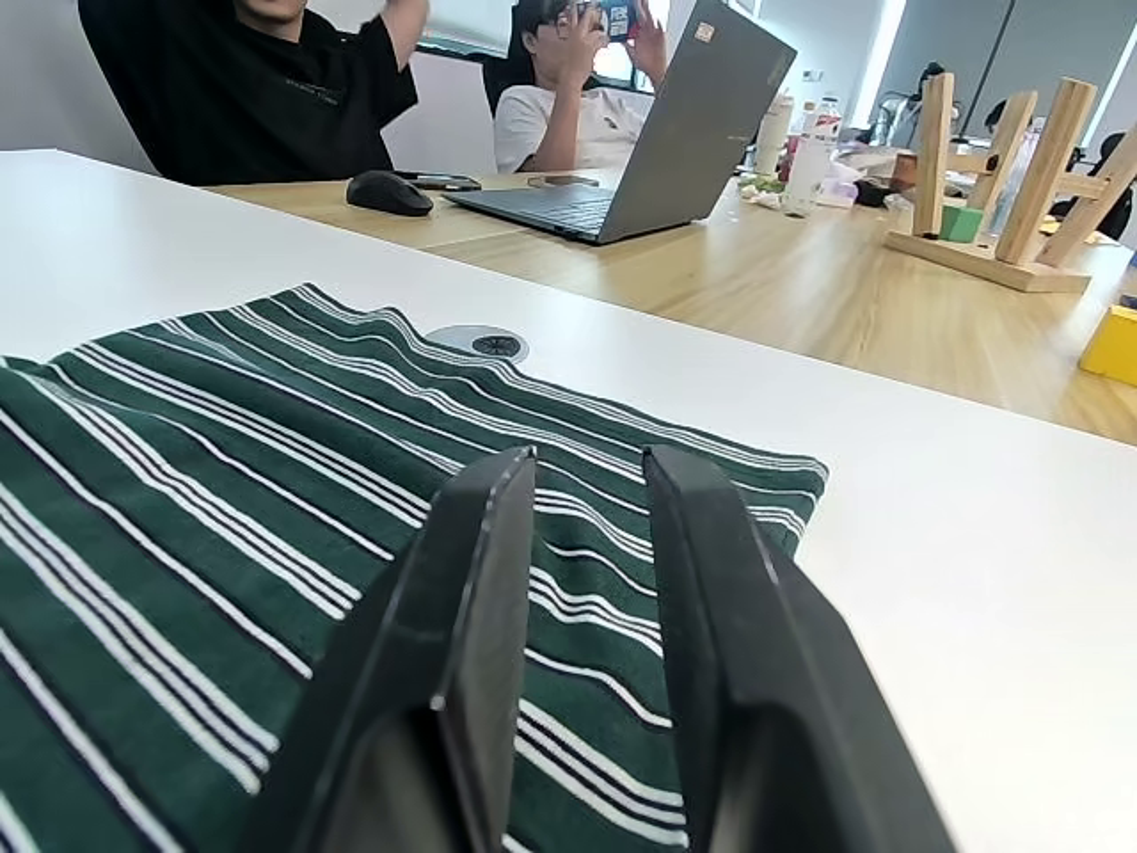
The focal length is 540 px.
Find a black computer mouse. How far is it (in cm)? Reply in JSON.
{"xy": [388, 194], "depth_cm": 59.2}
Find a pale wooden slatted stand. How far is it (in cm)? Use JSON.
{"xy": [1040, 178], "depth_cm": 55.3}
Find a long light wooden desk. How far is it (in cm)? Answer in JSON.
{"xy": [853, 302], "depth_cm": 50.5}
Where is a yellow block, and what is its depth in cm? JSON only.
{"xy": [1111, 343], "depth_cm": 39.1}
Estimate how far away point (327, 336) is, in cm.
27.8
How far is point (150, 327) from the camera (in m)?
0.262
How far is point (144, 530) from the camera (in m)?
0.152
